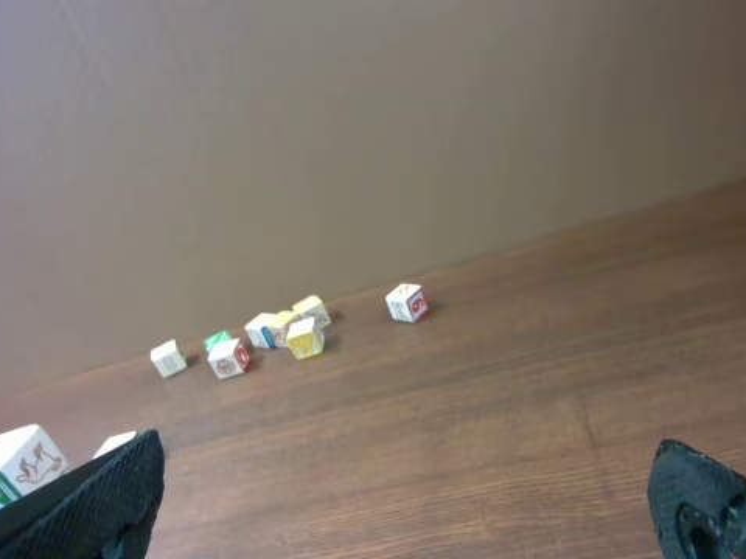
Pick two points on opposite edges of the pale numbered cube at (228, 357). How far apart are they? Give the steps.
True span ≈ 3.9 cm
Edge pixels: (210, 364), (245, 352)
Apparent span = √((245 - 210)² + (364 - 352)²) = 37 px
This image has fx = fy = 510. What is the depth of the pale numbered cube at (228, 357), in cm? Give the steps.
Depth = focal length · true span / apparent span = 510 · 3.9 / 37 = 53.8 cm
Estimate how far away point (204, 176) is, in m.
0.60
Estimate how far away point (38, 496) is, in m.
0.07
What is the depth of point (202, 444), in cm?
45.7
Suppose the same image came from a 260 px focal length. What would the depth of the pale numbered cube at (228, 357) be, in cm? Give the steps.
Depth = focal length · true span / apparent span = 260 · 3.9 / 37 = 27.4 cm
